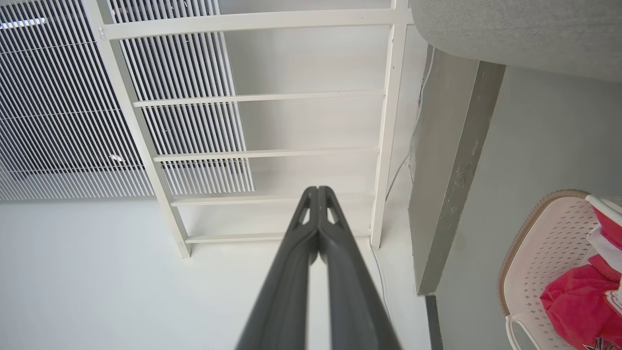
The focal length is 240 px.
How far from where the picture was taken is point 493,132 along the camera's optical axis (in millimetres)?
633

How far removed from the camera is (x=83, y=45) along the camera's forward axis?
2.562 feet

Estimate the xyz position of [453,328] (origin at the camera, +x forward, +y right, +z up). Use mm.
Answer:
(861, 530, -579)

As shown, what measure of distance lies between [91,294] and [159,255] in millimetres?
344

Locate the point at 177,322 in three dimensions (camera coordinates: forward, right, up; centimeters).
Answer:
(98.0, -56.5, -63.3)

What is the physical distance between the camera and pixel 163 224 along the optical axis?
44.35 inches

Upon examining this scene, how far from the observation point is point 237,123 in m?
0.82

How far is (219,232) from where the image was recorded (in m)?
1.07

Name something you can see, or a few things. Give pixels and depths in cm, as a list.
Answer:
- basket (544, 243): 38.8 cm

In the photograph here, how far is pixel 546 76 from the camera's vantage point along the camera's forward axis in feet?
1.53

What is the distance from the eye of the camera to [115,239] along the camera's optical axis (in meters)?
1.11

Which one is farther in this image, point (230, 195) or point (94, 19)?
point (230, 195)

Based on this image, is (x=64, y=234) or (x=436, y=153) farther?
(x=64, y=234)

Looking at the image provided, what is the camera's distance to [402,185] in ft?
3.67

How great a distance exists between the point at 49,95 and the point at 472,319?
175.0 centimetres

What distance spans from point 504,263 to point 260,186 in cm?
93.0

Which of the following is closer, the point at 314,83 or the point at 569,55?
the point at 569,55

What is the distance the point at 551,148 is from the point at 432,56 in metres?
0.48
